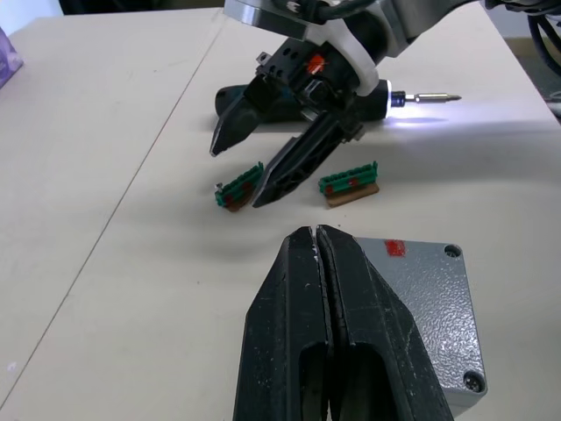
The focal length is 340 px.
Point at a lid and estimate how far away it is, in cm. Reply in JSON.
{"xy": [429, 306], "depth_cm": 15.0}
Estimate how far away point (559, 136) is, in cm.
30.4
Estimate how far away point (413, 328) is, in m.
0.063
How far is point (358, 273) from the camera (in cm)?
7.0
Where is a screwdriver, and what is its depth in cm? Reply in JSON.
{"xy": [385, 97], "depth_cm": 32.7}
